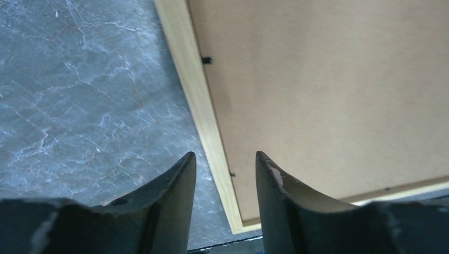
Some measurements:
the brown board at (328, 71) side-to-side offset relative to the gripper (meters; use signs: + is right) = +0.078
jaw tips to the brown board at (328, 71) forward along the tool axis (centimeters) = 6.1
